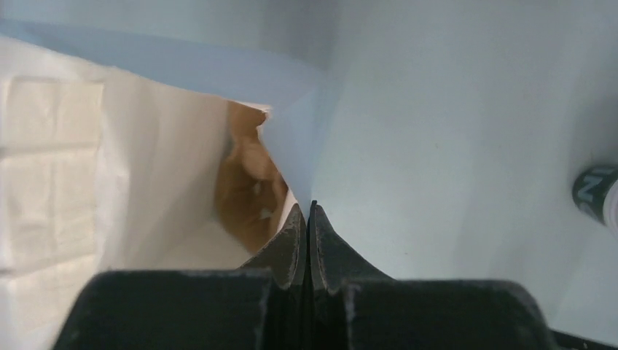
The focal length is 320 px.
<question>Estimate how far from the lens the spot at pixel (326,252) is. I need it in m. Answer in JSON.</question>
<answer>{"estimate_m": 0.09}</answer>
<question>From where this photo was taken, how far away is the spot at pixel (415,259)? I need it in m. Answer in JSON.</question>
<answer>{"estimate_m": 0.44}</answer>
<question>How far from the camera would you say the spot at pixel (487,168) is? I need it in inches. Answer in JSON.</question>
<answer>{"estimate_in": 16}</answer>
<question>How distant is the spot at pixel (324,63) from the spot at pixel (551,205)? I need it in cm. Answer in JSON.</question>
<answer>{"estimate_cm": 34}</answer>
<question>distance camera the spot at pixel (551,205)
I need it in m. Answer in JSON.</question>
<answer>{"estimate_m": 0.39}</answer>
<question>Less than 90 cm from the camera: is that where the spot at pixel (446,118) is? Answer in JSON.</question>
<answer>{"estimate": true}</answer>
